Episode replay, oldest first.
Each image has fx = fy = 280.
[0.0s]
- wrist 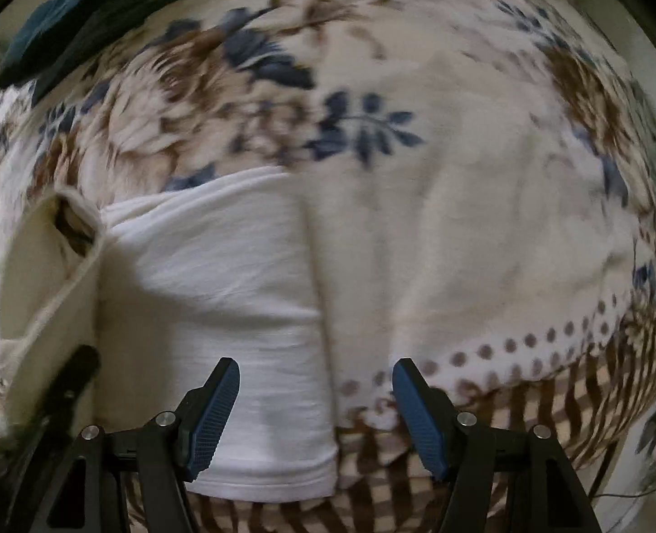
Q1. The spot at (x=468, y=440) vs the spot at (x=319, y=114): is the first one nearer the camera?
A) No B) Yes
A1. B

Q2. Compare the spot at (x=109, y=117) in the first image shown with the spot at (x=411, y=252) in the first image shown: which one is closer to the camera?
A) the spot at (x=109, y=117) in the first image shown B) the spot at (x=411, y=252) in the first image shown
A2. B

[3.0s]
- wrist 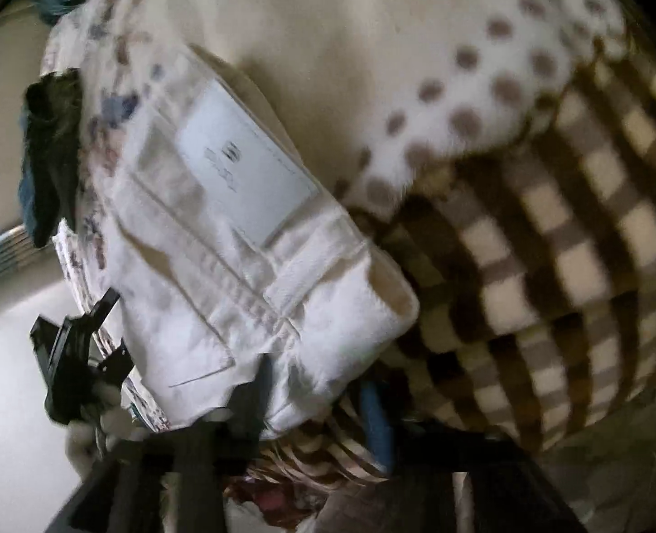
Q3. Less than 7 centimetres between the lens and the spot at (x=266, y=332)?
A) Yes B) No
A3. B

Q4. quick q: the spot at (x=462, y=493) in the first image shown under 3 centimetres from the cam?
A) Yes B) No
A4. B

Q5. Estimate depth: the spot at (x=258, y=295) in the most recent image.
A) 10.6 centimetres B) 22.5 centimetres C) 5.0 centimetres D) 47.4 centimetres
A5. A

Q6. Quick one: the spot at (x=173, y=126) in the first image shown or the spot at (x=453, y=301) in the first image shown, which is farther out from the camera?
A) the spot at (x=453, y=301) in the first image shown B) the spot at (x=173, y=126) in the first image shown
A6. B

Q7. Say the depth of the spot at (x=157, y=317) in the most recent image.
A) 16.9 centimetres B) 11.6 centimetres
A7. A

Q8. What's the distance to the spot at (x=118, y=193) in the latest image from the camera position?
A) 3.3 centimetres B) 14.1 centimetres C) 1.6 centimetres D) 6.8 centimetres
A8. B

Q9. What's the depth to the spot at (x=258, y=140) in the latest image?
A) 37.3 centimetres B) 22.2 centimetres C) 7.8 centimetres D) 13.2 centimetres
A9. C

